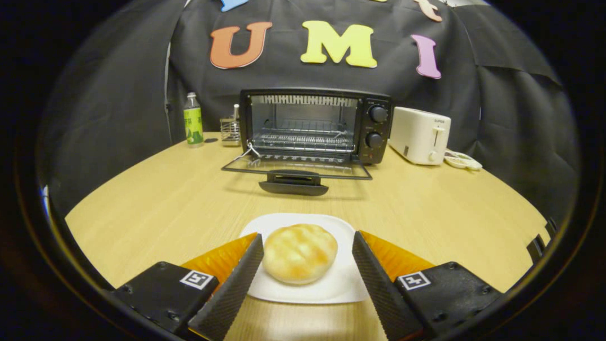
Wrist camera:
Query: From the camera's point of view, which is nearer: the surface at x=267, y=122 or the bun located at x=300, y=253?
Result: Pretty sure it's the bun located at x=300, y=253.
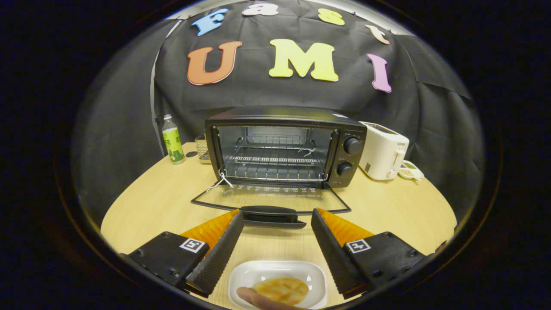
Query: From the camera's point of view, which is nearer: the surface at x=324, y=219 or the surface at x=306, y=209?
Result: Pretty sure it's the surface at x=324, y=219.
